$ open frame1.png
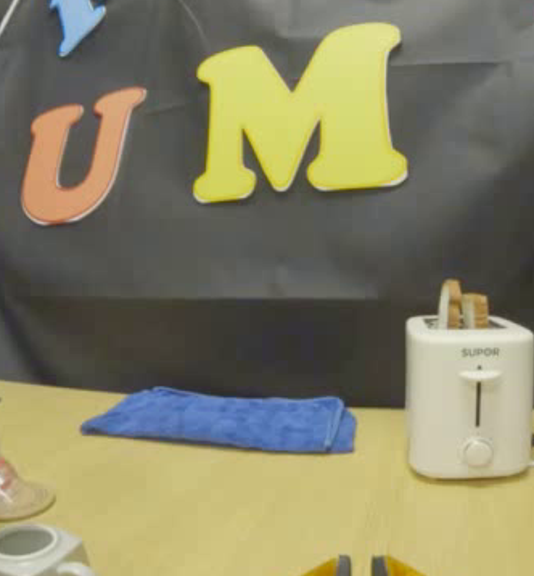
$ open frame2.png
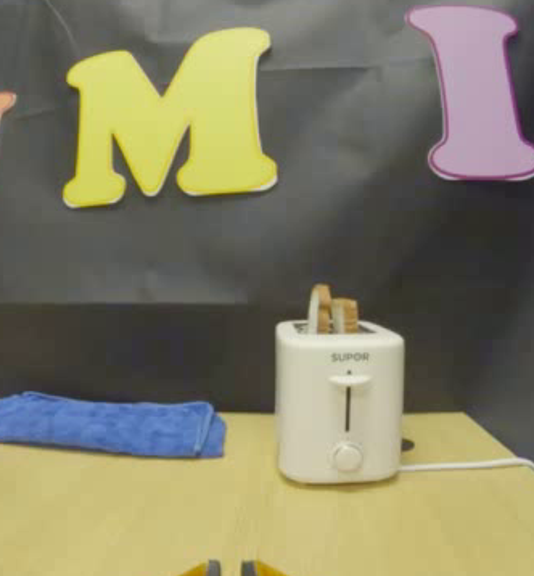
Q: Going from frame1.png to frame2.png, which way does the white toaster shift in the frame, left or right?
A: left
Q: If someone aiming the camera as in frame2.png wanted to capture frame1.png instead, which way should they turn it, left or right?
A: left
